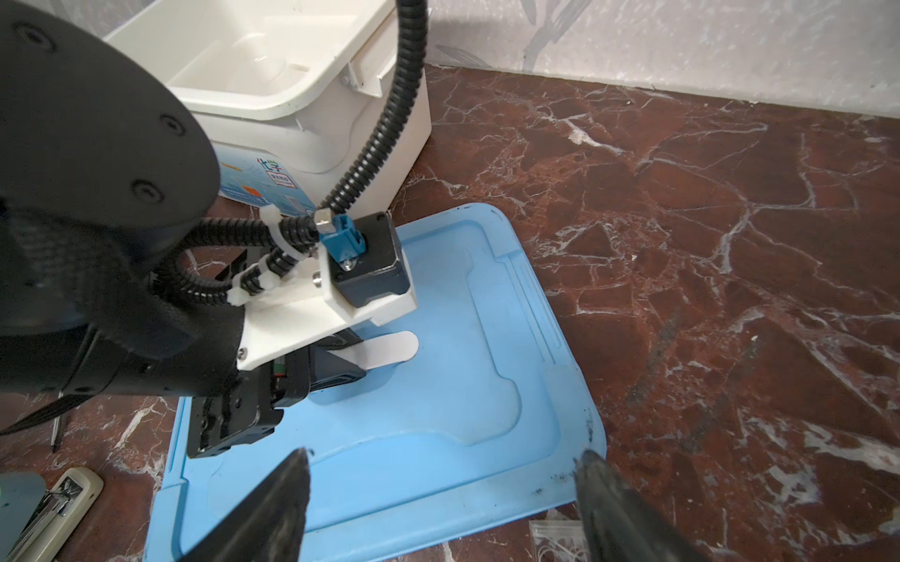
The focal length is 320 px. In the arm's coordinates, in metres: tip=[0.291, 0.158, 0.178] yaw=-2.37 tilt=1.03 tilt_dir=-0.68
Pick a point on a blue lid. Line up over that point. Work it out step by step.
Blue lid: at (445, 446)
Going straight down, the gripper lands at: (477, 478)
Gap right in the image ≈ -0.023 m
Gap up in the image ≈ 0.021 m
Image right, in the arm's axes = (cos(yaw), sin(yaw)) = (cos(-2.37), sin(-2.37)) = (-0.717, -0.697)
Image up, in the arm's axes = (-sin(yaw), cos(yaw)) = (0.697, -0.717)
Move = gap right · image right + gap up · image up = -0.023 · (-0.717, -0.697) + 0.021 · (0.697, -0.717) = (0.031, 0.001) m
Target = tip + move = (0.291, 0.158) + (0.031, 0.001) = (0.322, 0.159) m
Distance to move = √(0.031² + 0.001²) = 0.031 m
Lined up before moving (within 0.02 m)? 0.031 ≥ 0.02, so no
